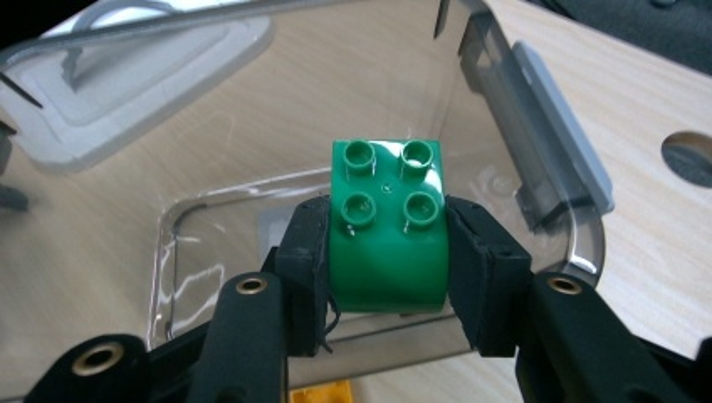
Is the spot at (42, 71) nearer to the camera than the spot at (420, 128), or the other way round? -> The spot at (42, 71).
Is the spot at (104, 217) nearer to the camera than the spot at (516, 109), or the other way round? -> The spot at (516, 109).
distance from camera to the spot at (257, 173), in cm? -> 27.9 cm.
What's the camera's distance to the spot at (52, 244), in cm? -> 26.6 cm.
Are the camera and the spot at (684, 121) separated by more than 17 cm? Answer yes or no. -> Yes.
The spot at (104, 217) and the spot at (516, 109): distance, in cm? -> 28.9 cm.
